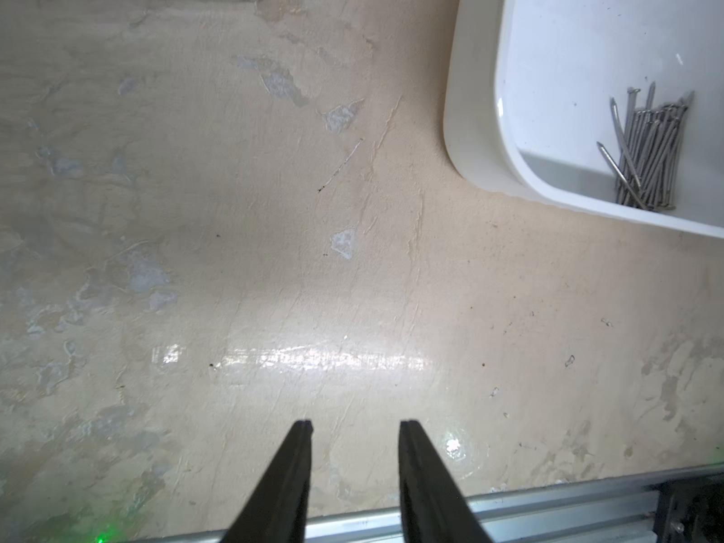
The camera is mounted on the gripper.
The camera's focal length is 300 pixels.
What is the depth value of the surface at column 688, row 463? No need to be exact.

From the look of it, the surface at column 688, row 463 is 34 centimetres from the camera.

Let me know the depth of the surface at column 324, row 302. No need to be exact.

The surface at column 324, row 302 has a depth from the camera of 19 centimetres.

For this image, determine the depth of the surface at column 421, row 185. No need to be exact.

From the viewpoint of this photo, the surface at column 421, row 185 is 20 centimetres away.

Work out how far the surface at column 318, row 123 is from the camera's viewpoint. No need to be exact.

The z-distance from the camera to the surface at column 318, row 123 is 18 centimetres.

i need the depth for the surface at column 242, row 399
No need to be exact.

In camera coordinates, the surface at column 242, row 399 has a depth of 18 centimetres.

